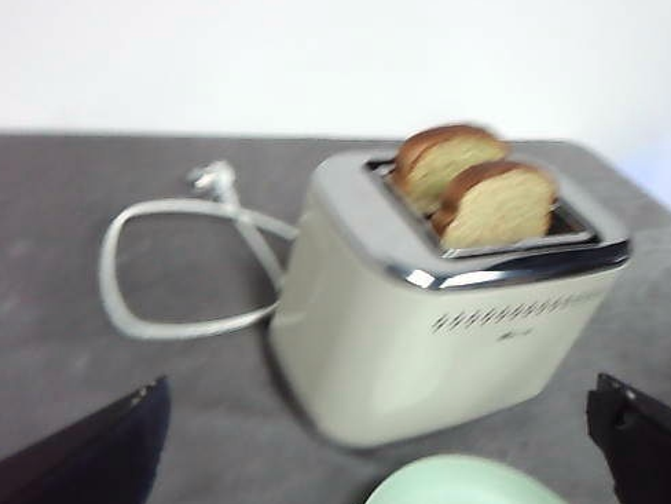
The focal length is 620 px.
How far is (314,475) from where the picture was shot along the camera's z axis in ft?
1.49

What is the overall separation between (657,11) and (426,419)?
920 mm

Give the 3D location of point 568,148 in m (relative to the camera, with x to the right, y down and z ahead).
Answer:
(0.429, -0.192, 1.129)

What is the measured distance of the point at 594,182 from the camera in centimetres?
103.4

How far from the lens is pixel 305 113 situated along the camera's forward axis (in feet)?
2.83

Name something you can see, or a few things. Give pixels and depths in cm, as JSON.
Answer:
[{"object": "toaster", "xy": [426, 324], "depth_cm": 39.6}]

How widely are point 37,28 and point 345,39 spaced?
0.35 m

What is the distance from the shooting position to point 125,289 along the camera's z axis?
562 millimetres

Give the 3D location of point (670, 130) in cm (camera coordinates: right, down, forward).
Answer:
(71.6, -26.1, 130.1)

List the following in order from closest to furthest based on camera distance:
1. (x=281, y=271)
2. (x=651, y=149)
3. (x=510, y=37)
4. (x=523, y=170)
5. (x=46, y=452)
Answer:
1. (x=46, y=452)
2. (x=523, y=170)
3. (x=281, y=271)
4. (x=510, y=37)
5. (x=651, y=149)

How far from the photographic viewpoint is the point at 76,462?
9.8 cm

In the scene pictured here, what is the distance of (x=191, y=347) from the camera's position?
52.4cm

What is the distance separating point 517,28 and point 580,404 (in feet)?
1.96

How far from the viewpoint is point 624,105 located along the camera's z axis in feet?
3.85

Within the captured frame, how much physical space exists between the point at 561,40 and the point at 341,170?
27.79 inches

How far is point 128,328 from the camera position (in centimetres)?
52.2

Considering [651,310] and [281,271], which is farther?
[651,310]

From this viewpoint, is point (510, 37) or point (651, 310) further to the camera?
point (510, 37)
